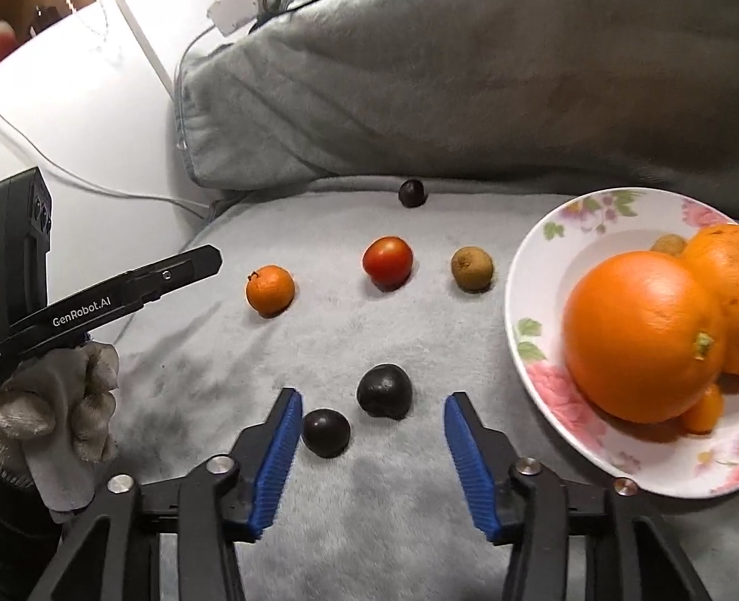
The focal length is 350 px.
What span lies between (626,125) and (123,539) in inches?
11.66

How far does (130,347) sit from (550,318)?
384 mm

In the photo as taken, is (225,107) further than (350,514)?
Yes

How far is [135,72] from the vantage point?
301mm

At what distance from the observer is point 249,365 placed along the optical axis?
230mm

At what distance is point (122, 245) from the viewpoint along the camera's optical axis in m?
0.348

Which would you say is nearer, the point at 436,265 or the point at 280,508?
the point at 280,508

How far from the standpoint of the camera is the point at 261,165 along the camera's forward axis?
36.6 cm

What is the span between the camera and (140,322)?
1.111ft

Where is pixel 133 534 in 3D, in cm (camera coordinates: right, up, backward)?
(-4.9, -4.8, -4.7)

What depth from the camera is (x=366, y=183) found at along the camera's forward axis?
32.9cm

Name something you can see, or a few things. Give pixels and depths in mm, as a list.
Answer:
- tomato (387, 261): 219 mm
- floral plate (543, 269): 165 mm
- mandarin (269, 289): 246 mm
- dark plum (413, 192): 277 mm
- brown fruit (472, 269): 191 mm

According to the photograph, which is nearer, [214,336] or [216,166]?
[214,336]

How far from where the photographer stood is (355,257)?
265 millimetres

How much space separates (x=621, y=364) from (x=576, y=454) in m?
0.058

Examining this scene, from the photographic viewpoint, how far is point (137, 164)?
34.5 centimetres

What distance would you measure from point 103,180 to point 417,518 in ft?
1.498

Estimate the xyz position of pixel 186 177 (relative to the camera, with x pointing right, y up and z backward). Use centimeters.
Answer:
(-25.1, 17.0, -40.8)
